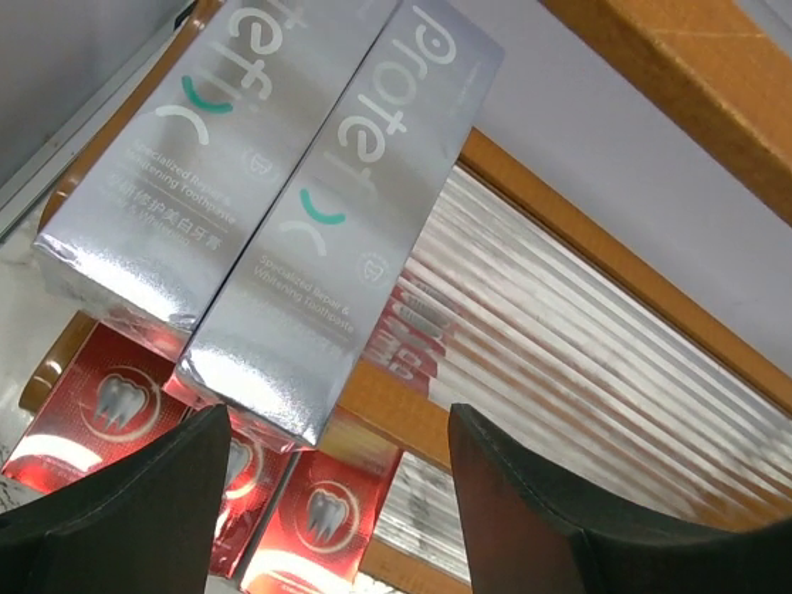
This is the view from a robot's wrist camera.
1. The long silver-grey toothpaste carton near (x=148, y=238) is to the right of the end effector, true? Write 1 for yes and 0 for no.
0
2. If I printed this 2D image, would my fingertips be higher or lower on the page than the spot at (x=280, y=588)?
Higher.
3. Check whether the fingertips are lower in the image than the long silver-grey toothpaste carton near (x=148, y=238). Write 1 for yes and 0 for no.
1.
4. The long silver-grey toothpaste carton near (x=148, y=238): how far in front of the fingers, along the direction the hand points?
About 3.2 centimetres.
